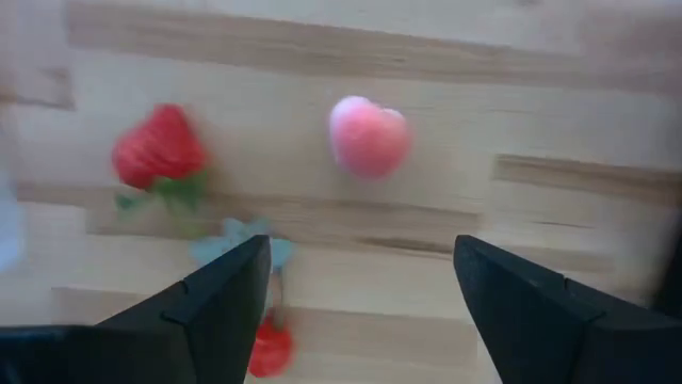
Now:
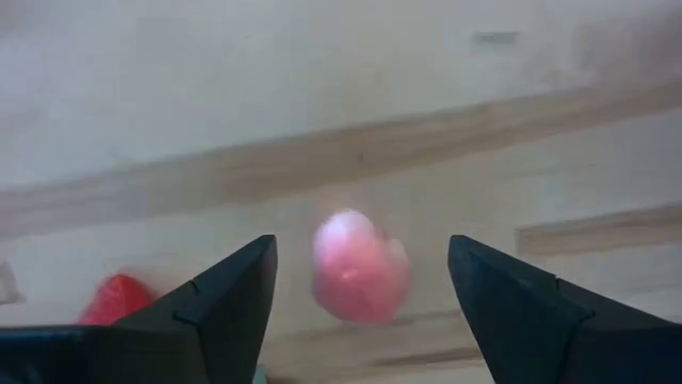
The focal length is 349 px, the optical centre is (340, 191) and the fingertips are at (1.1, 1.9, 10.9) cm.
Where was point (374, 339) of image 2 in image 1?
[365, 217]
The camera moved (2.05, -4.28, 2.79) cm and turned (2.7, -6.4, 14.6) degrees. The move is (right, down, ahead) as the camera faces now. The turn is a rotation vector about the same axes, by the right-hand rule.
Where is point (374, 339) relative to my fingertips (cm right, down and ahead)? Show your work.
Match in image 1: (365, 217)
Lens distortion: small
With the camera's turn undone = (365, 217) rotated by (-2.7, 6.4, -14.6) degrees = (412, 222)
Shift in y = 222 - 339 = -117 px
Pixels from centre = 222 - 191 = 31 px
Depth = (focal length * move down - pixels from centre * move ahead) / shift = (349 * (-4.28) - 31 * 2.79) / (-117) = (-1493.72 - 86.49) / (-117) = -1580.21 / (-117) = 13.5 cm
Right of the camera = (x - centre x) * depth / focal length = (374 - 340) * 13.5 / 349 = 1.3 cm
Down from the camera = (y - centre y) * depth / focal length = (339 - 191) * 13.5 / 349 = 5.7 cm
Offset = (right, down, depth) - fingertips = (1.3, 5.7, 13.5) - (1.1, 1.9, 10.9) = (0.2, 3.8, 2.6) cm
Would closing now pinch that exact spot? no
